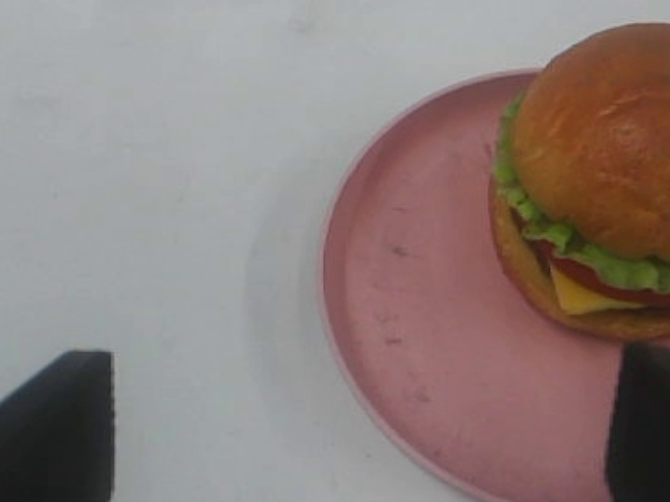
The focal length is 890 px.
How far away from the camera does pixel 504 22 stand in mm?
473

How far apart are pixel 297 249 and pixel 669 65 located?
178 millimetres

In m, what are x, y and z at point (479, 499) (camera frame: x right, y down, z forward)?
(0.052, 0.089, 0.329)

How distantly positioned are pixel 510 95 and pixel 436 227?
2.95 inches

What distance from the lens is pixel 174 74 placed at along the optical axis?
18.19 inches

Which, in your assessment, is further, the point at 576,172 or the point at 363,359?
the point at 363,359

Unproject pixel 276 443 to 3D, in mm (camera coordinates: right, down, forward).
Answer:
(-23, 76, 363)

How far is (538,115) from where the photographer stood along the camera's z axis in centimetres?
34.0

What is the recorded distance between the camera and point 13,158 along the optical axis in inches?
17.31

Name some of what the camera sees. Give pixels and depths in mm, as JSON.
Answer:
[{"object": "round pink plate", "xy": [417, 304], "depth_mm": 387}, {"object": "burger", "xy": [649, 168], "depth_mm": 309}]

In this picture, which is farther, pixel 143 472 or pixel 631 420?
pixel 143 472

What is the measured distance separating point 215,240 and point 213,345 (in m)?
0.052

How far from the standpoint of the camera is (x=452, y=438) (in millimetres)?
357

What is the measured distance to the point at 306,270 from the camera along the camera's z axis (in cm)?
40.2

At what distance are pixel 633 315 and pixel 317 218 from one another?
5.74 inches

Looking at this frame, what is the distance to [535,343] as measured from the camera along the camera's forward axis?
14.77 inches

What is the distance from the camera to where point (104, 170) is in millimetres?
433
